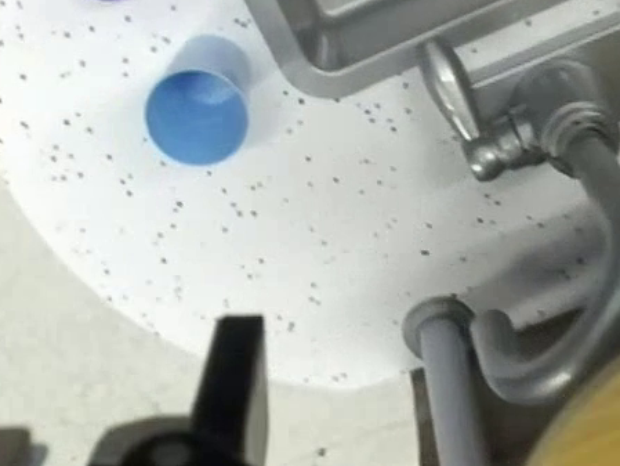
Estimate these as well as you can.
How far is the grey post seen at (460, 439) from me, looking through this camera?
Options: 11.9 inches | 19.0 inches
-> 19.0 inches
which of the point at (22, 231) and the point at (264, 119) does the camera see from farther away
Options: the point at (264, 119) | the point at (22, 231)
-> the point at (22, 231)
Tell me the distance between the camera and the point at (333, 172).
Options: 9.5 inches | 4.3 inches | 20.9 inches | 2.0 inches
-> 20.9 inches
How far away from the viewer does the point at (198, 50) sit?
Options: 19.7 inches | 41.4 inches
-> 19.7 inches
